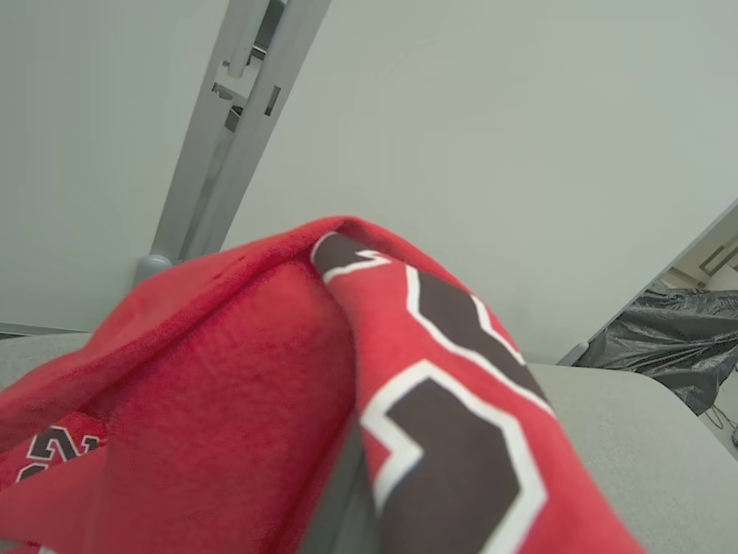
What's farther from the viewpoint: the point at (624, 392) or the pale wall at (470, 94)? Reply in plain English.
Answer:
Of the point at (624, 392) and the pale wall at (470, 94), the more remote from the camera is the point at (624, 392).
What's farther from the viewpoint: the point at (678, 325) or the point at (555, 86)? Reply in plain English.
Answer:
Of the point at (678, 325) and the point at (555, 86), the more remote from the camera is the point at (678, 325).
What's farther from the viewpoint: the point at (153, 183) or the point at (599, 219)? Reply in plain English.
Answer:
Of the point at (153, 183) and the point at (599, 219), the more remote from the camera is the point at (599, 219).
